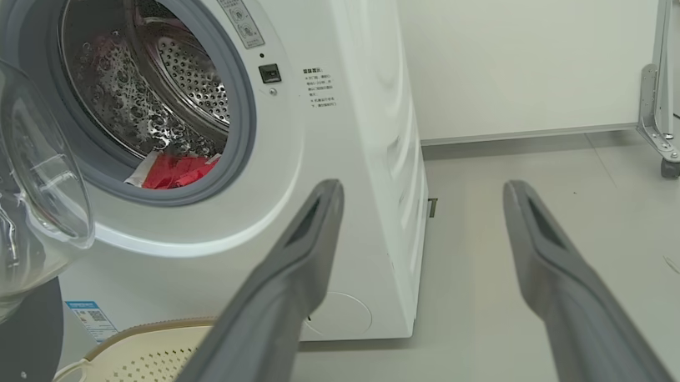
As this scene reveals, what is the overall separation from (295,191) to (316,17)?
0.21 meters

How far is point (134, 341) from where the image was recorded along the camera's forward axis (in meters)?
0.64

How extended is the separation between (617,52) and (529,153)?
34.2 centimetres

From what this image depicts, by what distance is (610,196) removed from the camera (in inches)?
33.88

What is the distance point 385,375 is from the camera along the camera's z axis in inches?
24.76

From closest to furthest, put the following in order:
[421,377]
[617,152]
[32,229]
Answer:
[32,229] < [421,377] < [617,152]

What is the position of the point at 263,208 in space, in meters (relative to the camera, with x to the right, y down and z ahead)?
(-0.100, 0.024, 0.578)

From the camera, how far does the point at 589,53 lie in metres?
0.89

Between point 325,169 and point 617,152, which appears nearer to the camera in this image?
point 325,169

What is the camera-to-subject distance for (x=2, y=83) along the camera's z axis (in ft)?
1.38

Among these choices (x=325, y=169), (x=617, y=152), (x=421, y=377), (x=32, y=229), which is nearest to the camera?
(x=32, y=229)

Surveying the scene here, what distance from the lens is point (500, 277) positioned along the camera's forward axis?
741mm

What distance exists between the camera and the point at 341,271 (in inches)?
23.42

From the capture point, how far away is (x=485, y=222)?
2.936 feet

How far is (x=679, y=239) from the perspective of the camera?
0.70 m

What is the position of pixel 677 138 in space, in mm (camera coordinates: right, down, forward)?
(919, -144, 983)

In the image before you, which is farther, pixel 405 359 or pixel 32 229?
pixel 405 359

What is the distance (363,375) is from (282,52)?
1.587 feet

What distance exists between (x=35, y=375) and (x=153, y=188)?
271mm

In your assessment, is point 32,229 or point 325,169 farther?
point 325,169

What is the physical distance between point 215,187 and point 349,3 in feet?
0.95

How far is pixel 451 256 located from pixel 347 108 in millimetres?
480

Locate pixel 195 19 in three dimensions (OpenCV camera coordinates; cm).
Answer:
(-15.1, -18.2, 46.2)
